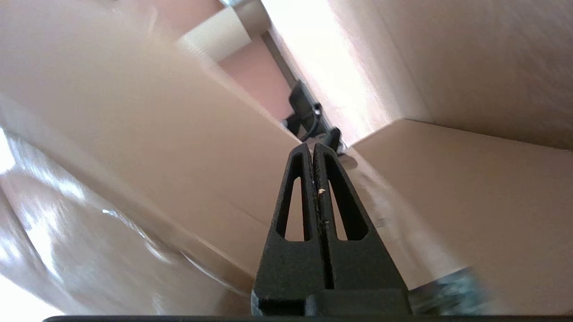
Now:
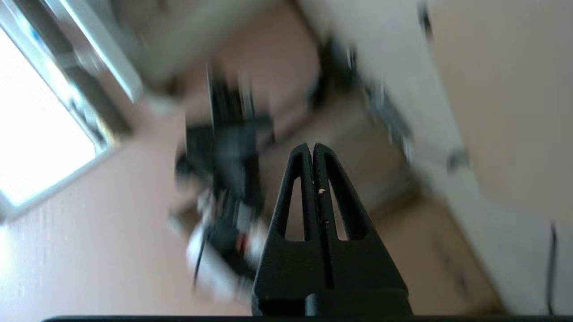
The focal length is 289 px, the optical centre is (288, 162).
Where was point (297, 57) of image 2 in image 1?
[270, 96]
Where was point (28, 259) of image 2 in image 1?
out of view
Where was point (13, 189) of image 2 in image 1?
out of view
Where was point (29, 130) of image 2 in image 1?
out of view
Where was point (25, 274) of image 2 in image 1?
out of view
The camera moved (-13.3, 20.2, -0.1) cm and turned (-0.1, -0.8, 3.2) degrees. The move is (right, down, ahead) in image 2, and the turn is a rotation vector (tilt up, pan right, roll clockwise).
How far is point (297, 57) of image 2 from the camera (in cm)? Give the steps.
In image 1: (270, 96)
Lens distortion: small
Without the rotation = (270, 96) rotated by (0.1, 0.8, -3.2) degrees = (270, 97)
Parallax in y = 97 − 57 = 40 px
Pixels from centre = 97 − 162 = -65 px
Depth = (focal length × move down − pixels from centre × move ahead) / parallax = (289 × 20.2 − (-65) × (-0.1)) / 40 = (5837.8 − 6.5) / 40 = 5831.3 / 40 = 145.8 cm
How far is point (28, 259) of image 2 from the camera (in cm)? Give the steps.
In image 1: out of view, so can't triangulate
Estimated depth ≈ 160.9 cm
